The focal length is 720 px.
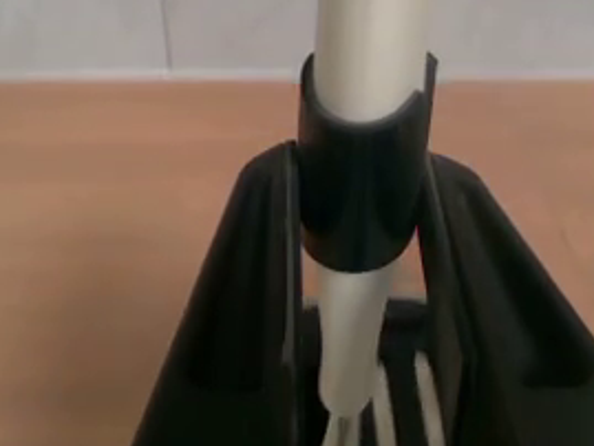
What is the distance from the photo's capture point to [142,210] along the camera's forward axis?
1.759ft

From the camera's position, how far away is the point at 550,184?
23.63 inches

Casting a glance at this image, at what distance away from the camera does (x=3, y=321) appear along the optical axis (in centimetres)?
45.4

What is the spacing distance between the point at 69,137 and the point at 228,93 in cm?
14.9

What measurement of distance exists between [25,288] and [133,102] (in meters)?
0.220

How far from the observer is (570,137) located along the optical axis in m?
0.653

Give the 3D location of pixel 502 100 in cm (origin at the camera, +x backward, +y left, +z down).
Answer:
(-68.4, -19.7, -11.9)

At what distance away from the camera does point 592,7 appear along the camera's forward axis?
0.692 metres

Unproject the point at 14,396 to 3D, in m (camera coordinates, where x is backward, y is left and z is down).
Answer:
(-0.417, 0.165, 0.100)

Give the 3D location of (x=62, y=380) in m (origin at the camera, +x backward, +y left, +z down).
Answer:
(-0.426, 0.139, 0.094)

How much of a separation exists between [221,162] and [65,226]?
135mm

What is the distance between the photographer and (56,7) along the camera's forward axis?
626 mm

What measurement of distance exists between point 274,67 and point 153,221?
22.9 cm

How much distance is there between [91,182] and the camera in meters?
0.553

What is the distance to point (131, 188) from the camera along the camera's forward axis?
55.1 centimetres

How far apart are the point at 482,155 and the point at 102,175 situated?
0.317 m

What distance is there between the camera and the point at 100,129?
0.602 metres
